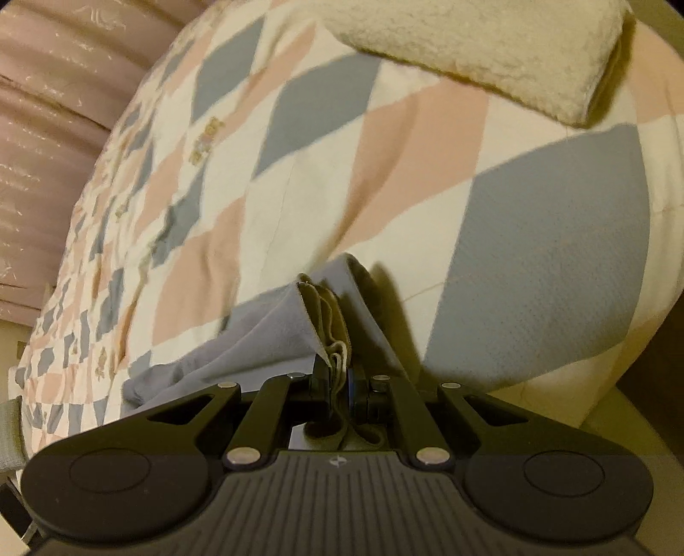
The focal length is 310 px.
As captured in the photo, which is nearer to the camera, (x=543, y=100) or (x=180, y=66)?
(x=543, y=100)

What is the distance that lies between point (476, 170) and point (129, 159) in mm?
852

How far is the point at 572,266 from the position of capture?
0.450ft

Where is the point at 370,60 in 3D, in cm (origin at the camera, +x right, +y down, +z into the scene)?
(3.3, -23.8, 27.0)

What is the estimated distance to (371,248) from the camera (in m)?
0.224

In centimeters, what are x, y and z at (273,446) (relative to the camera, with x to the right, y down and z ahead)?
(-1.4, 3.4, 6.3)

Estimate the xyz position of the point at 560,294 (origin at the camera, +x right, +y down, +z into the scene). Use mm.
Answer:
(116, 2, 139)

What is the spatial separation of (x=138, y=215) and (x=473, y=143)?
57.7cm

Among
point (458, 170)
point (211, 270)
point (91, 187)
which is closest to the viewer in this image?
point (458, 170)

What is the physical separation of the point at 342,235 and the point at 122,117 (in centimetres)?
123.5

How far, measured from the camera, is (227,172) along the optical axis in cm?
35.3

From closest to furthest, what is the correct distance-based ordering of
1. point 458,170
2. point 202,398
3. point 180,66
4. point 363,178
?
point 202,398 → point 458,170 → point 363,178 → point 180,66

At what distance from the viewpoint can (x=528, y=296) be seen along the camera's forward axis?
148 millimetres

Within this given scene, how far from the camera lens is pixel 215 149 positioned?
39.2 cm

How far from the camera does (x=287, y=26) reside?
0.366 meters

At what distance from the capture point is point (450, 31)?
162mm

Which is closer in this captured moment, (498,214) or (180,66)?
(498,214)

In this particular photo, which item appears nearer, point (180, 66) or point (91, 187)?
point (180, 66)

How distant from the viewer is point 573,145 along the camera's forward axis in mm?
141

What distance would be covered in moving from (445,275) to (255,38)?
488mm

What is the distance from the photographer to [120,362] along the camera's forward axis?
45.8 centimetres

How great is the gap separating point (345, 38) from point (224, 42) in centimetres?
30.9

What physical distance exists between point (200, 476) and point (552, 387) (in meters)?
0.164
